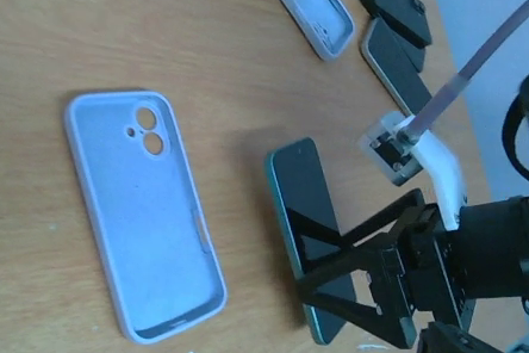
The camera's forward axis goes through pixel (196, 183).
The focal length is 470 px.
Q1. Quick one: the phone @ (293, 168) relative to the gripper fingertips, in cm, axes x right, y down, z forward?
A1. (7.2, -4.5, 25.3)

